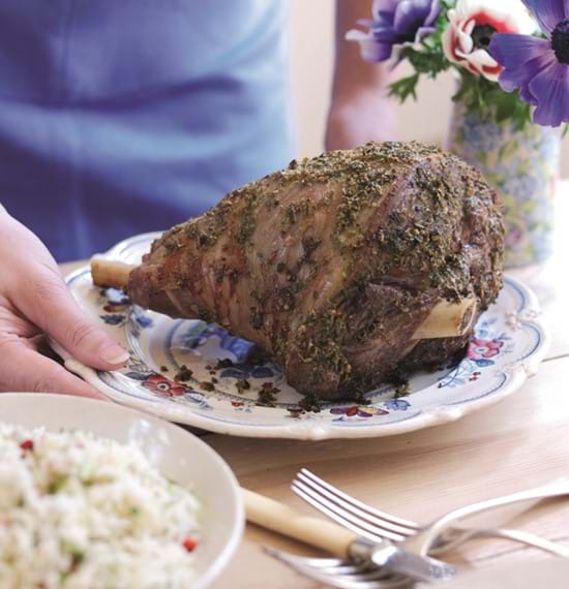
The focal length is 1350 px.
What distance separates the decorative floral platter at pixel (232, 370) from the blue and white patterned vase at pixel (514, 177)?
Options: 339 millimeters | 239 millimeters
339 millimeters
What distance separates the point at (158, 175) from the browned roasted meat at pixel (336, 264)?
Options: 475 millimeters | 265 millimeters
475 millimeters
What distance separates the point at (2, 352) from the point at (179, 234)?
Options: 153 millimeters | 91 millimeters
153 millimeters
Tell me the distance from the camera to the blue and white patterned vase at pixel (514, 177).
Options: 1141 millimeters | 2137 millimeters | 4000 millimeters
1141 millimeters
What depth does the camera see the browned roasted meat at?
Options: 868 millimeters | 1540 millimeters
868 millimeters
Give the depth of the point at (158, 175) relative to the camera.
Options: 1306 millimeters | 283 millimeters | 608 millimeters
1306 millimeters
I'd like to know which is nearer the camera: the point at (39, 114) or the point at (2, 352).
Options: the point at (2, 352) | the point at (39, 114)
the point at (2, 352)
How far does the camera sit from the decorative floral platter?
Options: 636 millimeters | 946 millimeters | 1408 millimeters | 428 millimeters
946 millimeters
